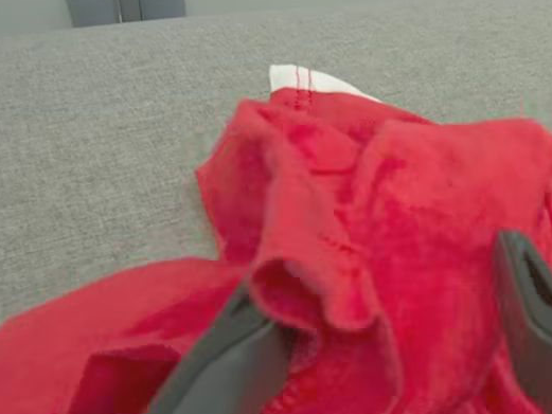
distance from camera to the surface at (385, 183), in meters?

0.119 m.

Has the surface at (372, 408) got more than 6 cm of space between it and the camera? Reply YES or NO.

YES.

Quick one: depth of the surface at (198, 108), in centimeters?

That's 24.7 cm.

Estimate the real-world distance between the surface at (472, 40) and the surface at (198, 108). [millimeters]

Around 192 mm, point to point.

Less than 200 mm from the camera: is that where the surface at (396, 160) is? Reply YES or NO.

YES.

